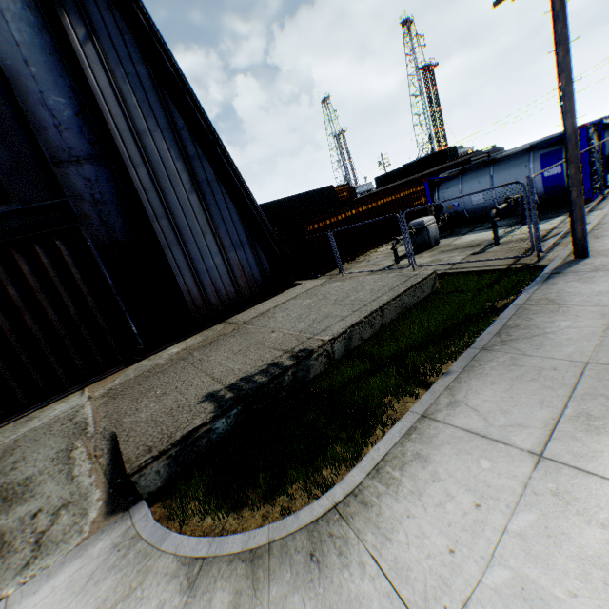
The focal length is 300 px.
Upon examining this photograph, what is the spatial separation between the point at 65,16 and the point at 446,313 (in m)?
13.2

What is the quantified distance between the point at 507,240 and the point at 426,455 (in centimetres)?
1041

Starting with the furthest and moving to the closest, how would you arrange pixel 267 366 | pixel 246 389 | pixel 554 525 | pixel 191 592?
pixel 267 366
pixel 246 389
pixel 191 592
pixel 554 525

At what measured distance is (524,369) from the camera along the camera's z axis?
4.31m

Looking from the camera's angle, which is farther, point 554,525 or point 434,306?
point 434,306

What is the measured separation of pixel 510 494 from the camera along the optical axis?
2.80 m

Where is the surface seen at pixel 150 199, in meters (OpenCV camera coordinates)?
(-5.04, -3.45, 9.98)

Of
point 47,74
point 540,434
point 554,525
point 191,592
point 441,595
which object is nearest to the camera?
point 441,595

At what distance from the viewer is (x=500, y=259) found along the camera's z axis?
8.79 m

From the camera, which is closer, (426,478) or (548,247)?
(426,478)

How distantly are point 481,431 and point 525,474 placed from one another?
65cm

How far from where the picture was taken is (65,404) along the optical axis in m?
7.89

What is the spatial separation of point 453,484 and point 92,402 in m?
7.88

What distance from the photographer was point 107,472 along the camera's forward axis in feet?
16.0

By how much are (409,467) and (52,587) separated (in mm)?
4243

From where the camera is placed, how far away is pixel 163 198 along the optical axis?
1020 cm

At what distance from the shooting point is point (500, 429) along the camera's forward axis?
350cm

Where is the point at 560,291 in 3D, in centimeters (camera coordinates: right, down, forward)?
(515, -26, 612)

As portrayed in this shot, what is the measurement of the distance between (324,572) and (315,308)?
257 inches

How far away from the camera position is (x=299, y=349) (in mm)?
6324

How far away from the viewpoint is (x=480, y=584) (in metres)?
2.27

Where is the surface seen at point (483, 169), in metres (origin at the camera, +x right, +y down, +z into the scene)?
(8.91, -6.69, 15.13)
